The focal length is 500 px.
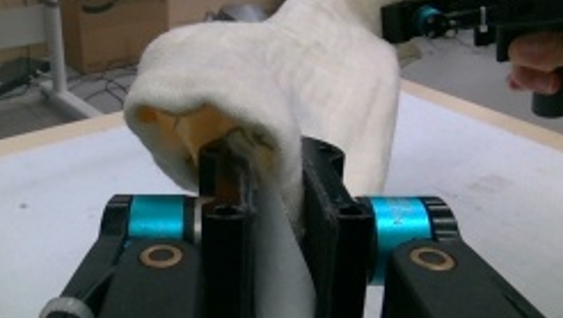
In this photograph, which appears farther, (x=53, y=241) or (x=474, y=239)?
(x=474, y=239)

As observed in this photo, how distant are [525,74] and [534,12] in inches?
2.62

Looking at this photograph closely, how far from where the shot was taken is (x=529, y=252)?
41.4 cm

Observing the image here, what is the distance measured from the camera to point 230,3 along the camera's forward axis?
125.40 inches

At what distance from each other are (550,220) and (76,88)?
217.2 cm

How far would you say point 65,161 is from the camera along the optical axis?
17.75 inches

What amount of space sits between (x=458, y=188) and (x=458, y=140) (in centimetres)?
11.2

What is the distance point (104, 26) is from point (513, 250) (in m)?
2.331

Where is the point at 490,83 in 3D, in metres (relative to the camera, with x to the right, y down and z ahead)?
(1.136, -0.417, 2.889)

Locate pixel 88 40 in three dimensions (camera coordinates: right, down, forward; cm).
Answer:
(-94.9, -58.5, 233.1)

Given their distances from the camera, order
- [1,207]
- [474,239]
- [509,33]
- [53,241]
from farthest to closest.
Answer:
[474,239], [1,207], [53,241], [509,33]

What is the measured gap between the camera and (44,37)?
189.7cm

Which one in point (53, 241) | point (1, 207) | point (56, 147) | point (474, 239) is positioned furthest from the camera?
point (56, 147)

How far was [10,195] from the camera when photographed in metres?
0.395

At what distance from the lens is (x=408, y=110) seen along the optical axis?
2.134 feet

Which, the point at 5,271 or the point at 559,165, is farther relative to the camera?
the point at 559,165

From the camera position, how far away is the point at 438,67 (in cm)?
306.7

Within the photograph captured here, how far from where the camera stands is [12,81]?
6.901 ft

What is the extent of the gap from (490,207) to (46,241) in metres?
0.378

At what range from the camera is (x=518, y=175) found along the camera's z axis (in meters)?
0.529

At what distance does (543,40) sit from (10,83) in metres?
2.265

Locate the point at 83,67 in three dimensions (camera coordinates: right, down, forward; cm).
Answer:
(-99.4, -46.1, 238.5)

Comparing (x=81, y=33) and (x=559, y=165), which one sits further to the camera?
(x=81, y=33)
